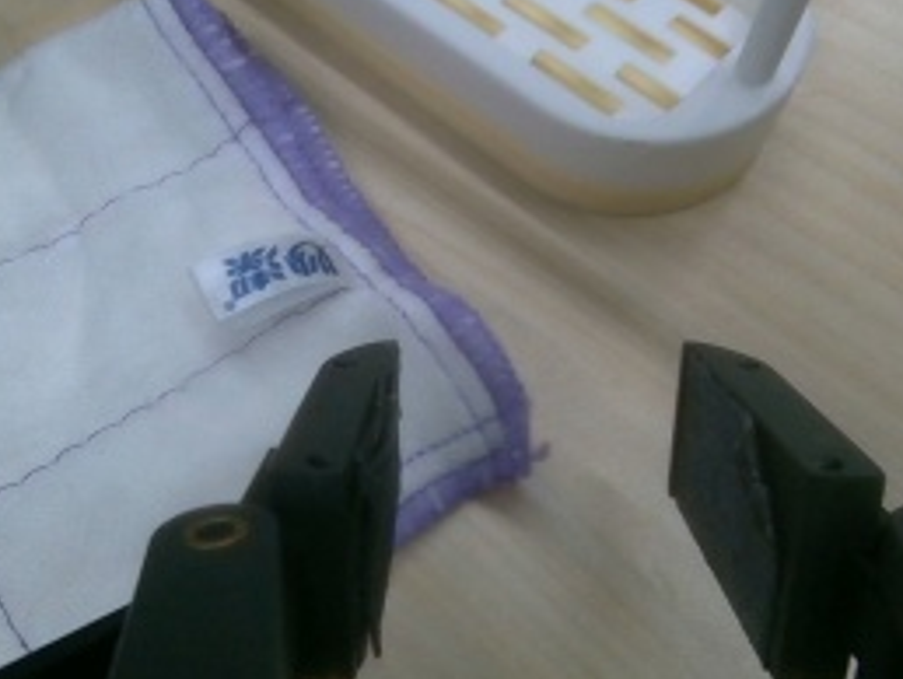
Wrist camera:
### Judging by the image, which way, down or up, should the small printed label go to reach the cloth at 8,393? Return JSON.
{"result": "down"}

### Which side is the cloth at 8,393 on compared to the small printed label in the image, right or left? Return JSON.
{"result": "left"}

